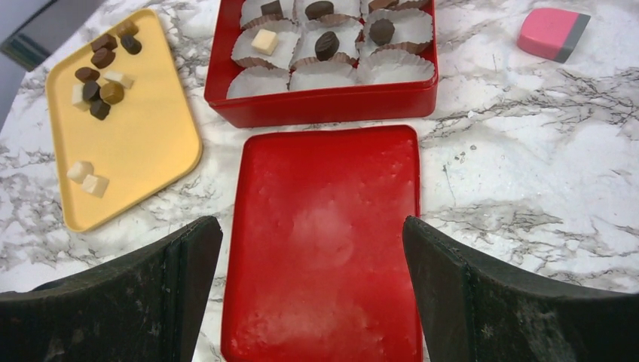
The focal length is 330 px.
Which word wrongly describes where the cream cube @ (264, 41) is relative to the small pink block @ (553, 26), right or left? -> Right
If I put my fingers on the right side of the cream cube @ (264, 41), from the camera's view, are they between the cream cube @ (264, 41) and the small pink block @ (553, 26)? -> Yes
